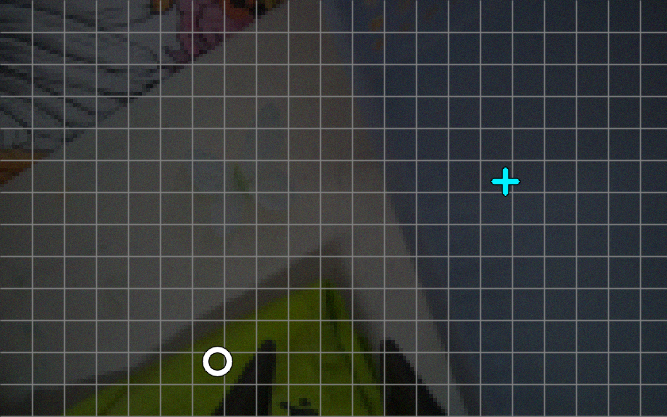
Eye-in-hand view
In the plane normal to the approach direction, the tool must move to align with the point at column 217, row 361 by 9 cm to the left and 9 cm down.
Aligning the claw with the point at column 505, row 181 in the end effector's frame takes 10 cm to the right and 5 cm up.
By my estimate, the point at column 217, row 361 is 18 cm from the camera.
